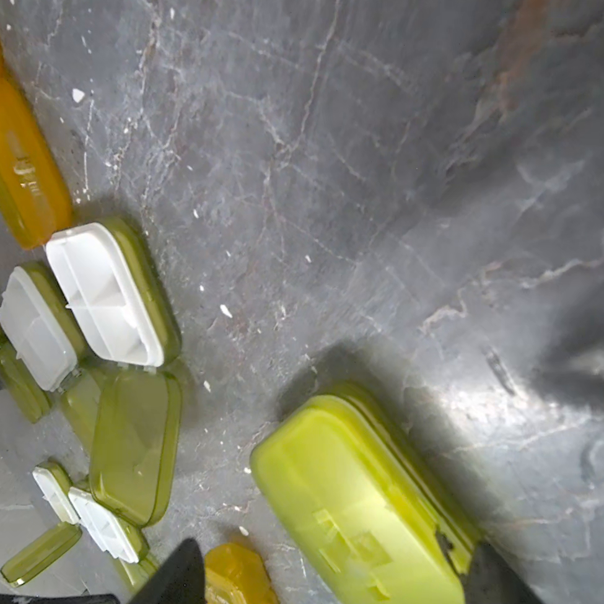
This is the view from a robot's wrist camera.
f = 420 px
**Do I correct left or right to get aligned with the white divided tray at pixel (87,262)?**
left

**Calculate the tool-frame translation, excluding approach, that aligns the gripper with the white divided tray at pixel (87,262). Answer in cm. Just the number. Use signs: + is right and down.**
[-11.6, -2.6]

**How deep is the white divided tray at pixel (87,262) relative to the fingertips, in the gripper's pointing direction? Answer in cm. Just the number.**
11.6

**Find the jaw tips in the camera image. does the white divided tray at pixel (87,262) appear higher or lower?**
higher

